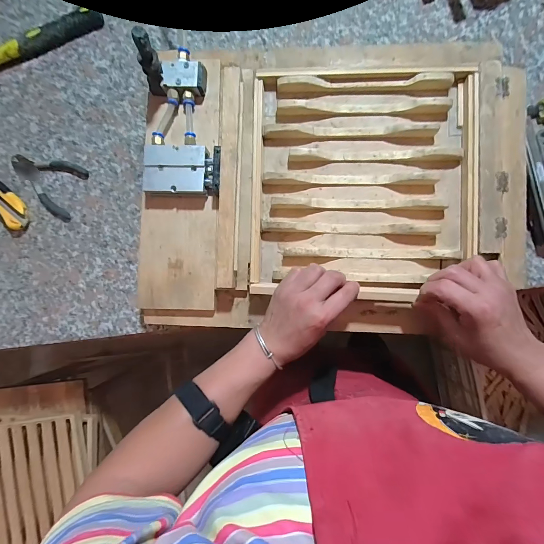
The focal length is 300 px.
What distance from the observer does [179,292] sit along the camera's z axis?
41.4 centimetres

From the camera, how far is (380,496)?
0.166m

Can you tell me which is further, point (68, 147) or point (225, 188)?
point (68, 147)

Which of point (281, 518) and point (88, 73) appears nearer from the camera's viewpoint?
point (281, 518)

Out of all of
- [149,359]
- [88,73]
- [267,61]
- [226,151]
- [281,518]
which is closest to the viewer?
[281,518]

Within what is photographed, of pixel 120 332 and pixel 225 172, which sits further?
pixel 120 332

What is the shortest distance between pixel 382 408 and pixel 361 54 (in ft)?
1.501

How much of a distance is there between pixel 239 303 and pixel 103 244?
0.239 meters

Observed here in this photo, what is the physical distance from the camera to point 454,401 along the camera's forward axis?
1.117m

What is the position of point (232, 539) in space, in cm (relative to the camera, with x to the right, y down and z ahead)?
(-2.2, 14.6, 16.3)

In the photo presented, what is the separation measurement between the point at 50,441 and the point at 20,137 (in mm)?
599

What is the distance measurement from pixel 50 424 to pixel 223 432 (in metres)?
0.498

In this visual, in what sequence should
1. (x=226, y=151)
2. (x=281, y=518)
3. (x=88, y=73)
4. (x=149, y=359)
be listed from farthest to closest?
(x=149, y=359), (x=88, y=73), (x=226, y=151), (x=281, y=518)

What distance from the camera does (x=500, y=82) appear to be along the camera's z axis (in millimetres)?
370

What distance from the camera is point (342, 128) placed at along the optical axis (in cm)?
40.2

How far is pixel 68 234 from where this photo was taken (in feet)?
1.552

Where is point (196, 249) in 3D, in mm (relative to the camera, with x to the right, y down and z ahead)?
(-106, -32, 416)

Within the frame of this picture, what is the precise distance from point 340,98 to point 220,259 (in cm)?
27.0

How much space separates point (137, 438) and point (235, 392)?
4.11 inches

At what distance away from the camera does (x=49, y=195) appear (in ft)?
1.555

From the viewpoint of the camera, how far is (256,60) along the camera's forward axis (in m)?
0.427

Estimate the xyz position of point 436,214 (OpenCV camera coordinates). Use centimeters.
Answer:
(21.9, -7.7, 39.6)

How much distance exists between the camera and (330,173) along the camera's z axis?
1.323 ft
